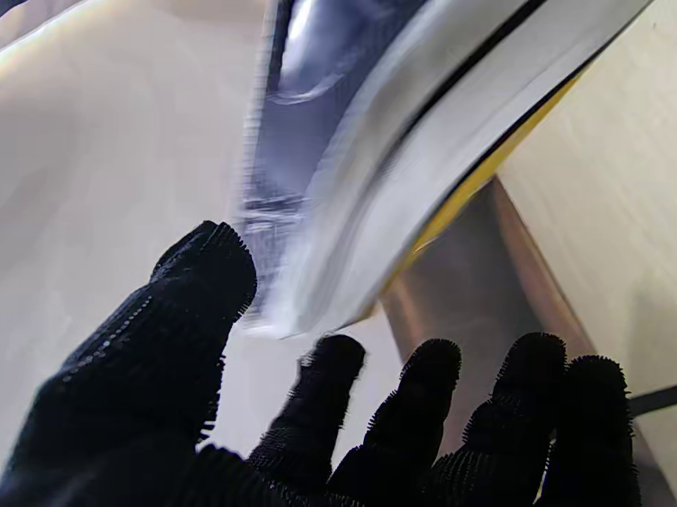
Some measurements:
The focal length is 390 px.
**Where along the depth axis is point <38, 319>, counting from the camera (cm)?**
57.5 cm

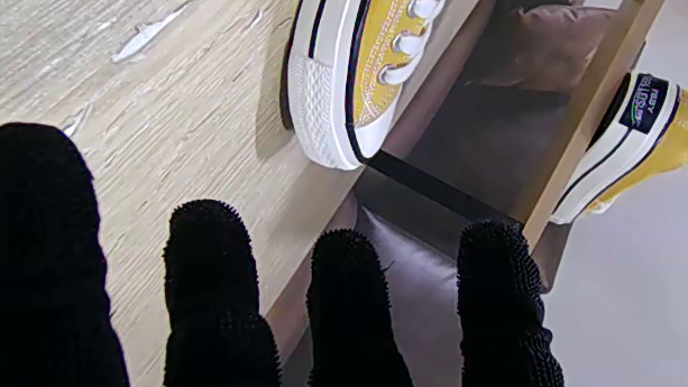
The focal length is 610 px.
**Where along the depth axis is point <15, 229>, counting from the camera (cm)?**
7.7 cm

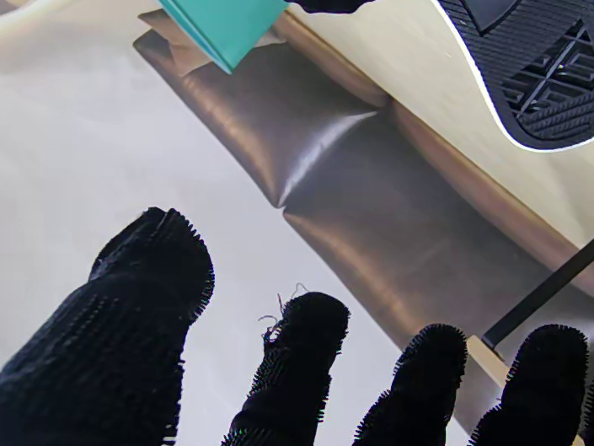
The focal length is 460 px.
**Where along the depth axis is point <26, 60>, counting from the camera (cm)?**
84.2 cm

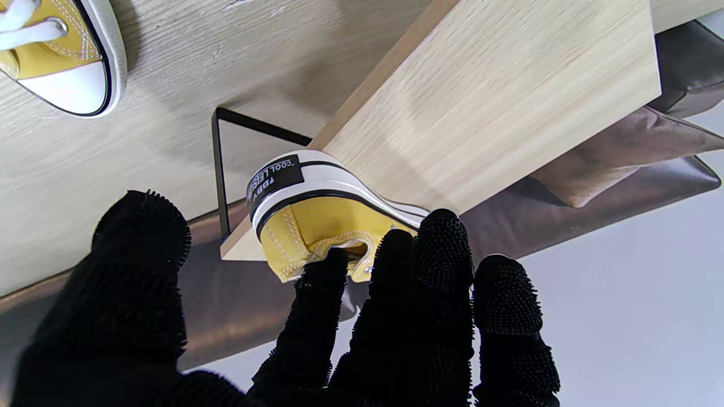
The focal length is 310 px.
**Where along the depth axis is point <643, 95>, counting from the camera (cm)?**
20.4 cm

